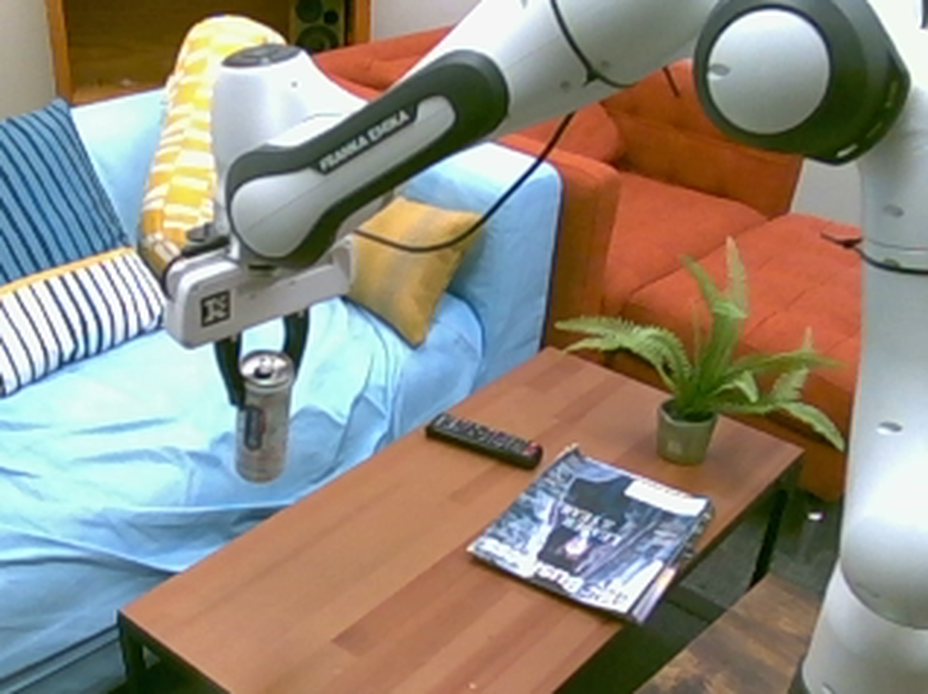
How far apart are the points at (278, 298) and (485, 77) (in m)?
0.373
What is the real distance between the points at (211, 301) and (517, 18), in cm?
39.7
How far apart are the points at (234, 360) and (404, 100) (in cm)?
37.9
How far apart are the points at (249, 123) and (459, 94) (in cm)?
23.5
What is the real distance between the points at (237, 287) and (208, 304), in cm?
3.3
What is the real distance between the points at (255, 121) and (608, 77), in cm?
30.6
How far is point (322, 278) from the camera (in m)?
1.126
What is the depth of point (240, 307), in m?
1.082
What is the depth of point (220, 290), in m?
1.058
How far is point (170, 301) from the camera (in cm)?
105.4
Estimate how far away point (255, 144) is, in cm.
97.2
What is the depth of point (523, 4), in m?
0.775
